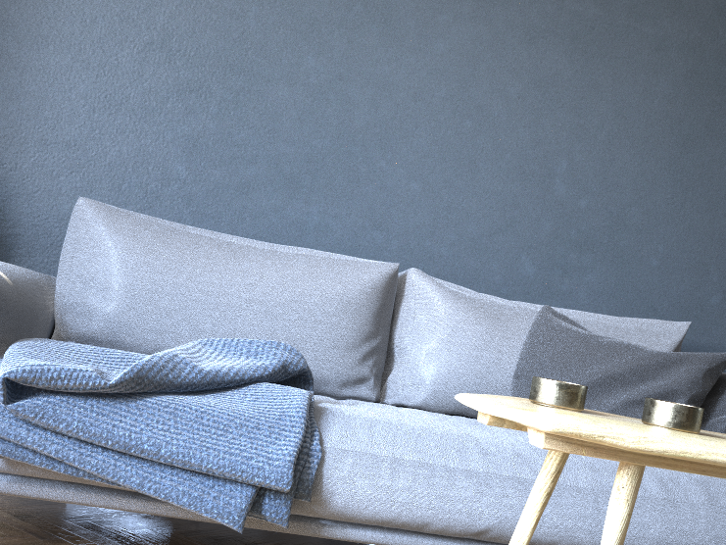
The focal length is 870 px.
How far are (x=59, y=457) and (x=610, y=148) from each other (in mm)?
1987

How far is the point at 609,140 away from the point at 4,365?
78.3 inches

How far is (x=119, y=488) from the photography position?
1.57 meters

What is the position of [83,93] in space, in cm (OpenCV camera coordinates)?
(-79, -50, 248)

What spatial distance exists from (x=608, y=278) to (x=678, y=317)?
10.8 inches

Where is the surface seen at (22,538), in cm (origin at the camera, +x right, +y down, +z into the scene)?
(-76, 59, 191)

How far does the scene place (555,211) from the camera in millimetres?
2746

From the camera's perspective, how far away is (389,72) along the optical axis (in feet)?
8.72

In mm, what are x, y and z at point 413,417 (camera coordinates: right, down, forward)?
(117, 333, 1987)

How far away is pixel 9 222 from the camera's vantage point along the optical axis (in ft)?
7.98

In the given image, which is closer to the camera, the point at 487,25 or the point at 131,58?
the point at 131,58

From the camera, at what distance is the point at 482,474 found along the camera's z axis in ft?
5.64

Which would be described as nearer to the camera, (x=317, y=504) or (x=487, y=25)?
(x=317, y=504)

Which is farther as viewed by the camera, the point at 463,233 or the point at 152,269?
the point at 463,233

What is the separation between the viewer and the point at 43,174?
8.05 ft

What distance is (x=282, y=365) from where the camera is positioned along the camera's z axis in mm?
1856

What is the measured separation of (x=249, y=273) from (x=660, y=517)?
3.65 feet

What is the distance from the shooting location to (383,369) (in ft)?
7.75

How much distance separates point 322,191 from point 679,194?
117 cm

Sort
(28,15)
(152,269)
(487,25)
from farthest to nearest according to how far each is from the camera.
(487,25)
(28,15)
(152,269)

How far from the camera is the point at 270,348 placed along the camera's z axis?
6.21 feet

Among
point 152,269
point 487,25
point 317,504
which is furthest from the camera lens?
point 487,25

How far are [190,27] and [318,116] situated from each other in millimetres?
442
